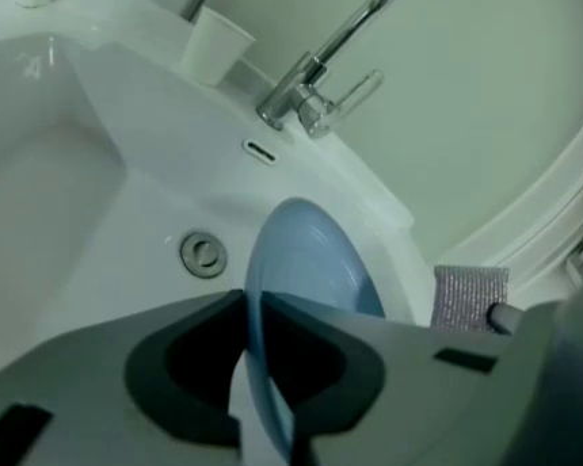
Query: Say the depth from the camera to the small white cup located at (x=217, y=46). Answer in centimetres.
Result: 14.5cm
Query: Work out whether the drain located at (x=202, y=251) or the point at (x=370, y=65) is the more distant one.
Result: the point at (x=370, y=65)
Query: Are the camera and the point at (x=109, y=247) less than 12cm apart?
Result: nope
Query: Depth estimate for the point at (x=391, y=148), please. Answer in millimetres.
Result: 542mm
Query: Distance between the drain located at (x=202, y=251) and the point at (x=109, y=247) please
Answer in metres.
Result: 0.114m
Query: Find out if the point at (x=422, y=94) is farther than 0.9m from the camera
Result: nope
